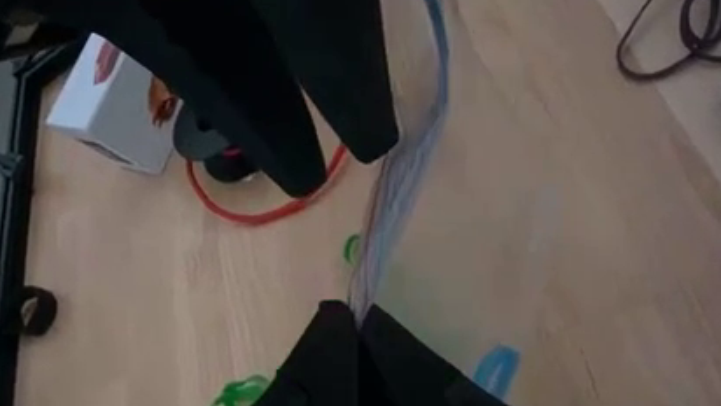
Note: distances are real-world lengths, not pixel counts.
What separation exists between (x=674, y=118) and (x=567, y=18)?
3.20 inches

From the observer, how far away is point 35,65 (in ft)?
1.820

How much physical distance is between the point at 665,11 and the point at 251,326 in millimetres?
271

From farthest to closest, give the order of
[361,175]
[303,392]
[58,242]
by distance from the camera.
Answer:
[58,242] > [361,175] > [303,392]

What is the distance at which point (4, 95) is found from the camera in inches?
87.10

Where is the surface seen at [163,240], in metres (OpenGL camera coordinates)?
(-0.142, -0.027, -0.395)

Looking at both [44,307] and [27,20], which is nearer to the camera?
[27,20]

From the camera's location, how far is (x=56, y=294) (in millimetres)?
428

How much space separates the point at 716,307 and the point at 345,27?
0.202 m

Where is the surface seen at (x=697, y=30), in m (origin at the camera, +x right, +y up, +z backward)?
(0.154, 0.079, -0.277)

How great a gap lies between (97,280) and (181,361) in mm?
118

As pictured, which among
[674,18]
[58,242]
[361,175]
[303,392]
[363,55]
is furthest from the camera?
[58,242]

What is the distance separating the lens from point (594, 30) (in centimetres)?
30.3

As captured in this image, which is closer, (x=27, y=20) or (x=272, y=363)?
(x=27, y=20)

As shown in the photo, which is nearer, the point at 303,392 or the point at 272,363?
the point at 303,392

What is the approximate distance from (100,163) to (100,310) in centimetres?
13.8

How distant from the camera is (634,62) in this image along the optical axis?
28.6cm

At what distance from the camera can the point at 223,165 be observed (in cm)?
37.6

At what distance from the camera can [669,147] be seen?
26.3 cm

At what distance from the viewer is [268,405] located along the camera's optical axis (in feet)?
0.213

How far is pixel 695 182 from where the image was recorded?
252 millimetres

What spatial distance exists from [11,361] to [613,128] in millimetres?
447

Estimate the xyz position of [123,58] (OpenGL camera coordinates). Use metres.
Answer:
(-0.163, 0.099, -0.378)
